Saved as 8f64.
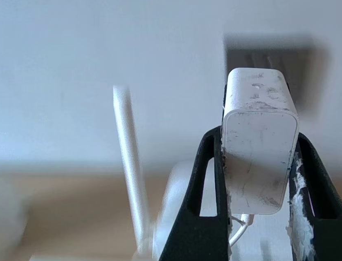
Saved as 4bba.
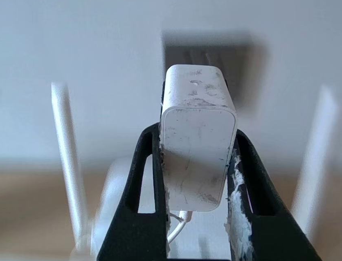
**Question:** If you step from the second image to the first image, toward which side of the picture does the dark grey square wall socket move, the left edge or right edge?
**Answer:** right edge

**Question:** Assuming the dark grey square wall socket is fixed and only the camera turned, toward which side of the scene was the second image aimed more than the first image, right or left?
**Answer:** right

